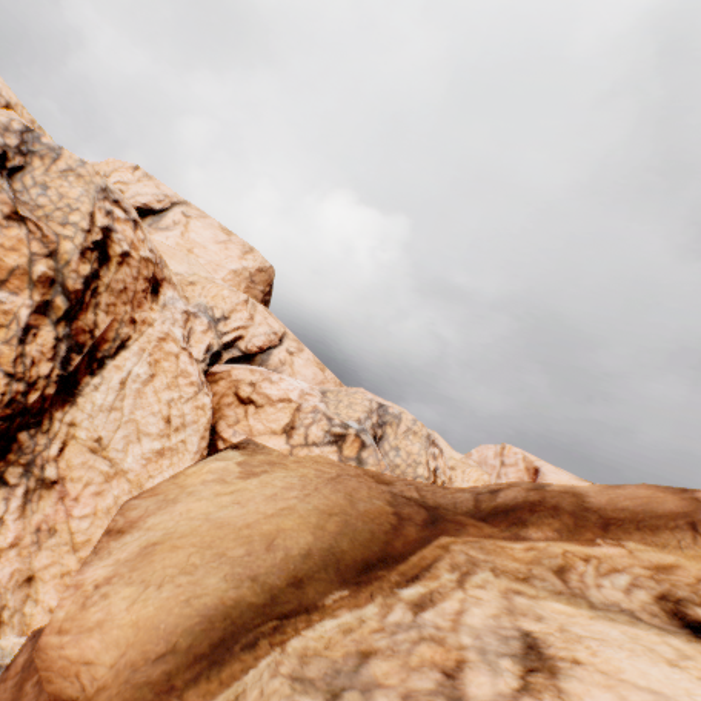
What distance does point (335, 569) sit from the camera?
3.89 metres

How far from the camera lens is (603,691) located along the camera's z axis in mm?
2663

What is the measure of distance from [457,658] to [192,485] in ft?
9.70

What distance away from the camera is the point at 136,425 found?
27.2m

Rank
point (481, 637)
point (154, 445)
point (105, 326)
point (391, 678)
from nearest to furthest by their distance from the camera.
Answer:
1. point (391, 678)
2. point (481, 637)
3. point (105, 326)
4. point (154, 445)

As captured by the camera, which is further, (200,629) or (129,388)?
(129,388)

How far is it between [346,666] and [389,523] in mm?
2127

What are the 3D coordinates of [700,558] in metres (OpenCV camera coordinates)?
(3.88, 2.35, 5.82)

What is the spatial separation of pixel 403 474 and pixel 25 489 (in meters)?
25.3

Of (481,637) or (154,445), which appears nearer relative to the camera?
(481,637)

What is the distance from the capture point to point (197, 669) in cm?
278

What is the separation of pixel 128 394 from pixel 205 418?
5.69 m

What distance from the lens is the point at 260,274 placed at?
69.0 m

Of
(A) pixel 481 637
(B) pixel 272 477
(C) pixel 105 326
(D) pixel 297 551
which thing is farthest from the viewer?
(C) pixel 105 326

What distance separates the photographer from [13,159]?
22397 millimetres

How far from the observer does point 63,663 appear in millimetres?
2814

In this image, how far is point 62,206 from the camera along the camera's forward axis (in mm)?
23395

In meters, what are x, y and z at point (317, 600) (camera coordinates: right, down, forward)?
(-0.26, 1.83, 3.51)

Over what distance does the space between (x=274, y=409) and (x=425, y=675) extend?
32.4 meters

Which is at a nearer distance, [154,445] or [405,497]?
[405,497]

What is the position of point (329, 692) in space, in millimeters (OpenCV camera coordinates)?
(-132, 2022, 2814)

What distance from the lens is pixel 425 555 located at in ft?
15.4

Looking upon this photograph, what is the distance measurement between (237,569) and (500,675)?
6.15 ft
